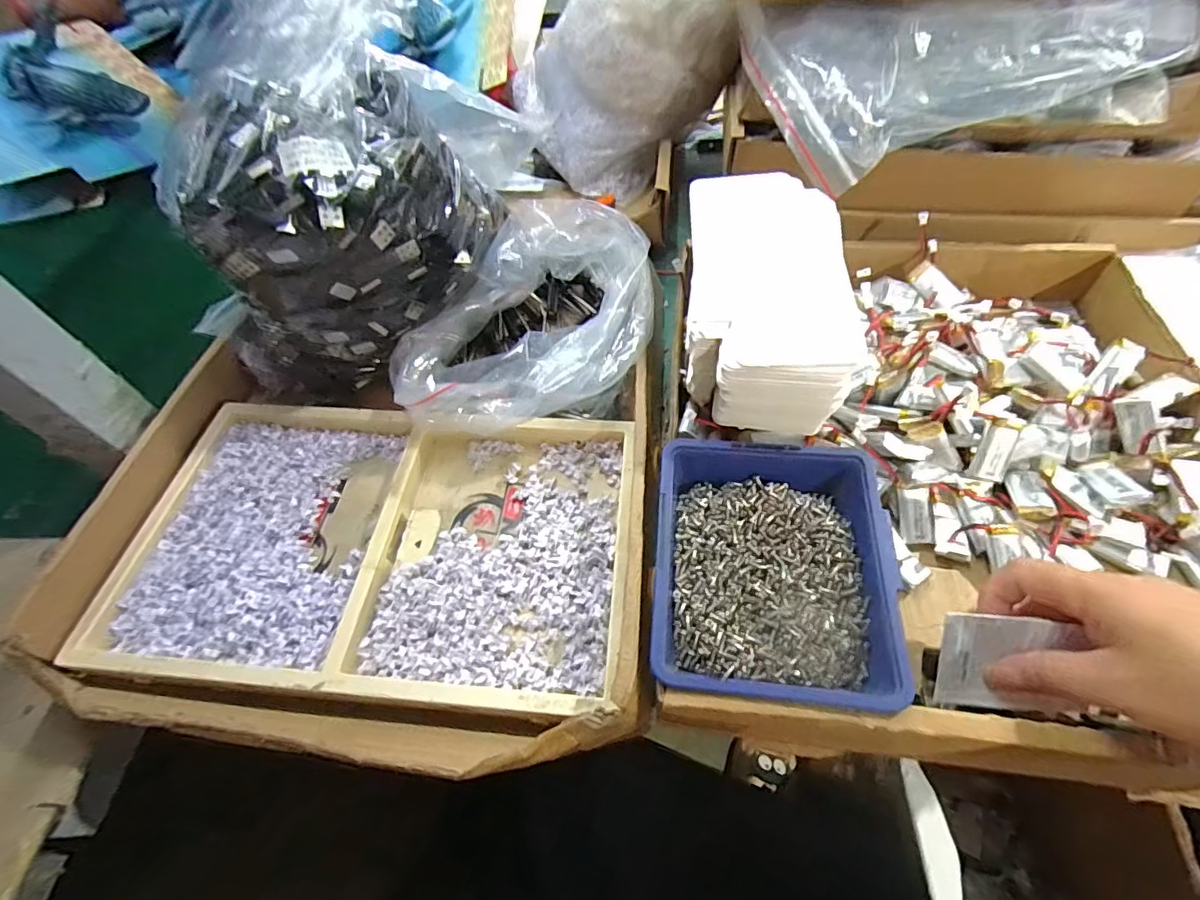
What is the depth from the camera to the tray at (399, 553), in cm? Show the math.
Edges: (112, 553), (636, 574)
Real size across the view ≈ 34.8 cm
Size in the image = √((636 - 112)² + (574 - 553)²) = 524 px
Focal length ≈ 520 px
Depth = focal length × real size / size in the image = 520 × 34.8 / 524 = 34.5 cm
